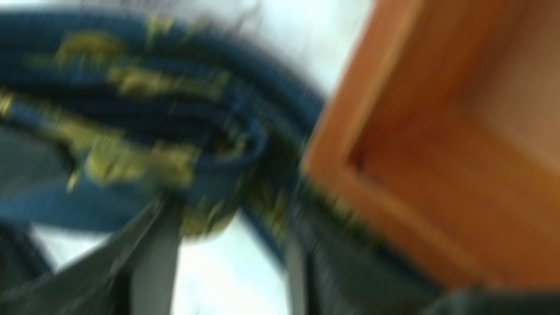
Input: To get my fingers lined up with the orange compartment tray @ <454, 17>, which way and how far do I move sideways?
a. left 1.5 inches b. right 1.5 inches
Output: b
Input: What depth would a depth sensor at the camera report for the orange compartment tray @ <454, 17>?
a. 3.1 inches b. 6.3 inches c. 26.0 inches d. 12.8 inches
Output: a
